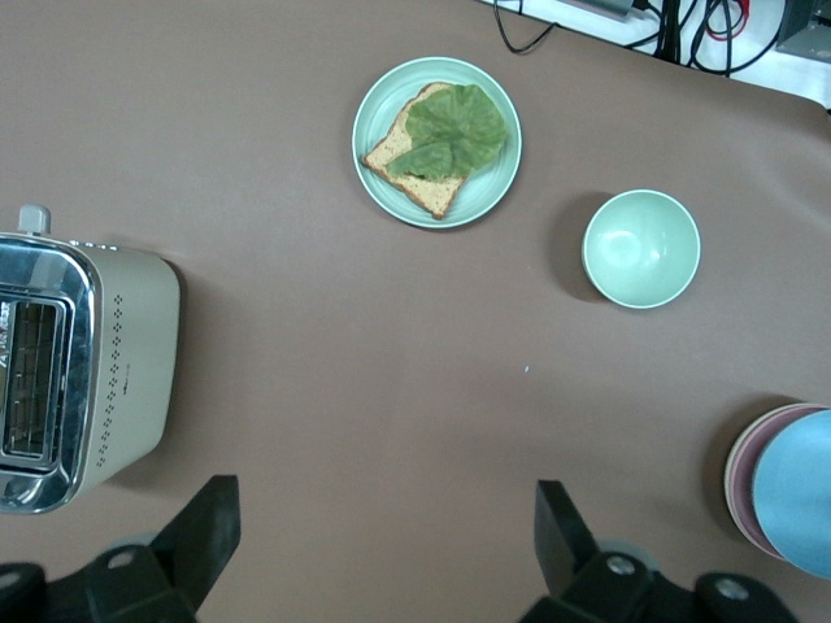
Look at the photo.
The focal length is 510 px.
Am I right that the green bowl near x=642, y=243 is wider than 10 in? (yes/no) no
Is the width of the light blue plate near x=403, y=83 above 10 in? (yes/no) no
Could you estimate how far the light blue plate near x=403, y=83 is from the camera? 23.7 in
